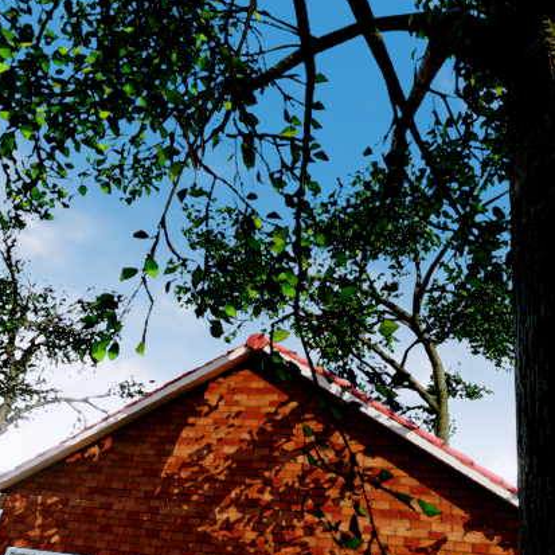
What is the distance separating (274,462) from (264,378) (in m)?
1.65

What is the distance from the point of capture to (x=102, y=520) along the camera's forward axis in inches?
317

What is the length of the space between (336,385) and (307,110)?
6.61 metres

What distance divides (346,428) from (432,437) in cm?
151

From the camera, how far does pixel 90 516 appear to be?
26.8ft

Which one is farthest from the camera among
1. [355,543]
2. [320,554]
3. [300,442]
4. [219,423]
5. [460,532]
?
[219,423]

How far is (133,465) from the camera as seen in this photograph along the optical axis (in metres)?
8.43

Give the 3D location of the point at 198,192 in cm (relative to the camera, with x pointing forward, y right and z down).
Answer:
(273, -45, -49)

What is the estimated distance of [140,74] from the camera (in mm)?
7052

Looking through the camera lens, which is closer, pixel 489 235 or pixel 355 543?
pixel 355 543

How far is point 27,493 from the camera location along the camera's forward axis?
894cm

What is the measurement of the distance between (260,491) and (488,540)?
3754 millimetres

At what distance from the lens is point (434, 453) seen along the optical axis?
629cm

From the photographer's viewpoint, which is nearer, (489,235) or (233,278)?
(233,278)

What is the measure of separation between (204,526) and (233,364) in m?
2.93

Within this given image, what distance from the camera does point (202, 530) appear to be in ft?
23.9

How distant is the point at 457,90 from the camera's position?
3880mm

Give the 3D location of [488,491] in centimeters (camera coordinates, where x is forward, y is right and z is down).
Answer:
(597, 325, 330)

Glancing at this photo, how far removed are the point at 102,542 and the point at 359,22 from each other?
8910 mm

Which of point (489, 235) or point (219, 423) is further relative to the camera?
point (219, 423)

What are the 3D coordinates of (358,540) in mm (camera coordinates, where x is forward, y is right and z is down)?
(2556, 518, 1690)

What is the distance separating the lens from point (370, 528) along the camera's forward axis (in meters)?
6.31

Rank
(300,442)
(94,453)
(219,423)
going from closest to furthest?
(300,442) < (219,423) < (94,453)
